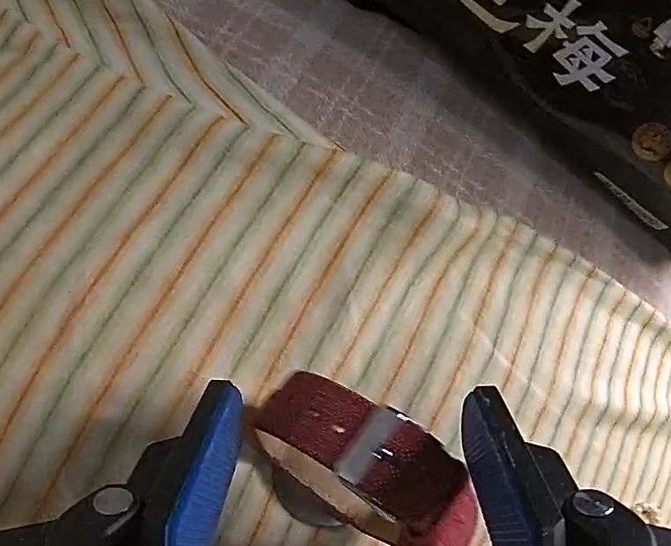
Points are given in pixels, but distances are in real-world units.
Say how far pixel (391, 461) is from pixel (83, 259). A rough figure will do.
~98 mm

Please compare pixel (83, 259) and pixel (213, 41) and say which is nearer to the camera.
pixel (83, 259)

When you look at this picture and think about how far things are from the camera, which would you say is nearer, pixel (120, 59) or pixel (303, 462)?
pixel (303, 462)

